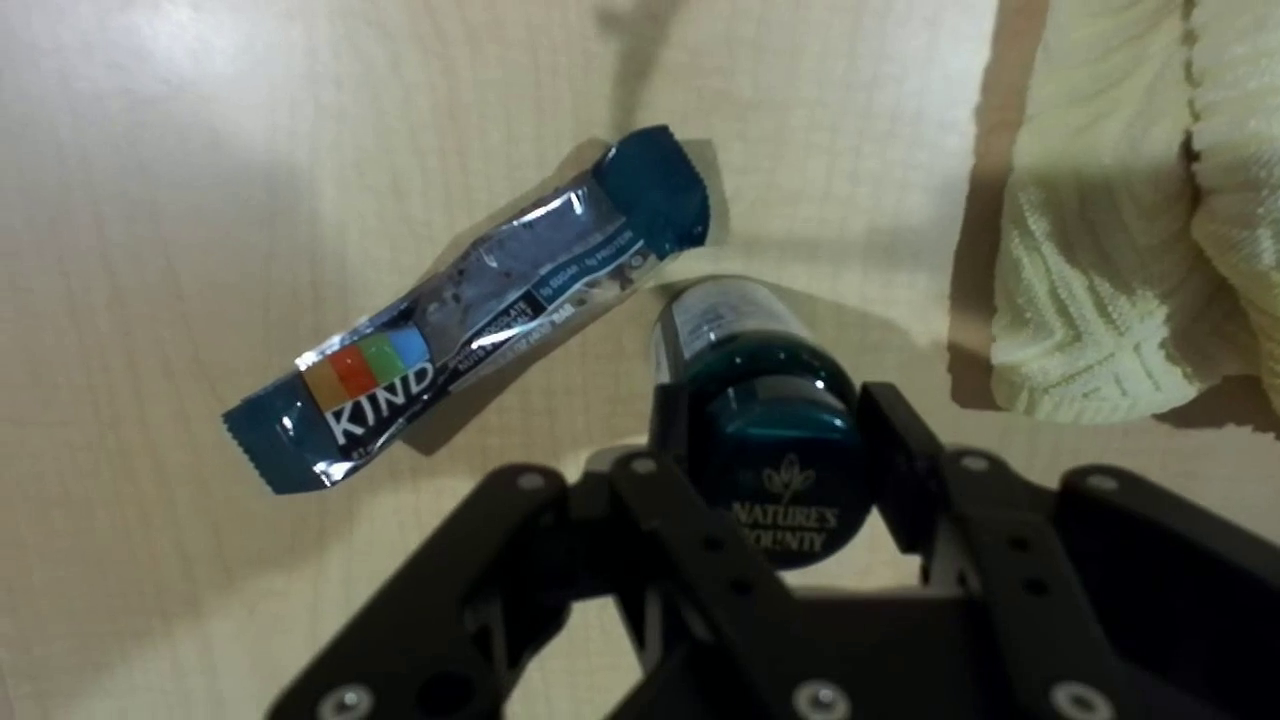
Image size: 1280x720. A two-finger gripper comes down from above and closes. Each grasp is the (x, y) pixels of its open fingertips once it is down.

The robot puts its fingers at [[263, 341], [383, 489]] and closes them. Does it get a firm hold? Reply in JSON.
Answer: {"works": false, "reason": "off_balance"}

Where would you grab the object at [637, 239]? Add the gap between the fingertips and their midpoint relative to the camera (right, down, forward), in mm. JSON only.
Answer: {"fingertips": [[433, 224], [545, 375]], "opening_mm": 60, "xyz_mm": [-50, -19, 238]}

